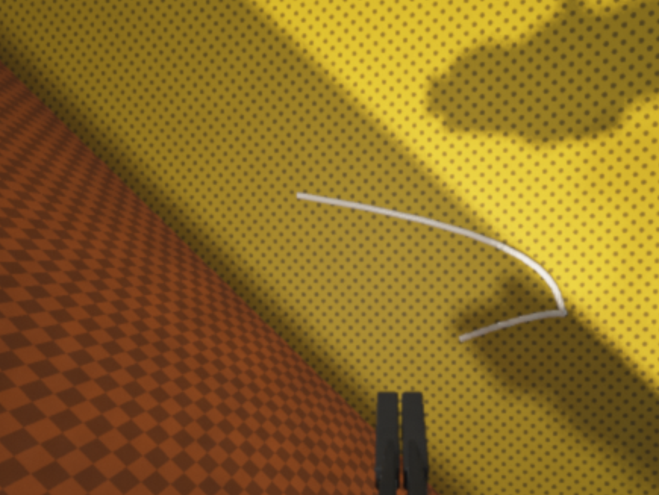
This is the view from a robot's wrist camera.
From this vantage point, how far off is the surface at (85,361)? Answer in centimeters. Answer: 25.6
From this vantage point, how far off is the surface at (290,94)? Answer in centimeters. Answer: 43.2
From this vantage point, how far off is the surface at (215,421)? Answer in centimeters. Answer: 27.7
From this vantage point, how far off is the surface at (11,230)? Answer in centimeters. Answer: 31.3
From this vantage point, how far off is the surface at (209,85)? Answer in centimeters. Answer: 46.1
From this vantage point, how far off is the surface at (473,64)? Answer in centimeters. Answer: 37.3
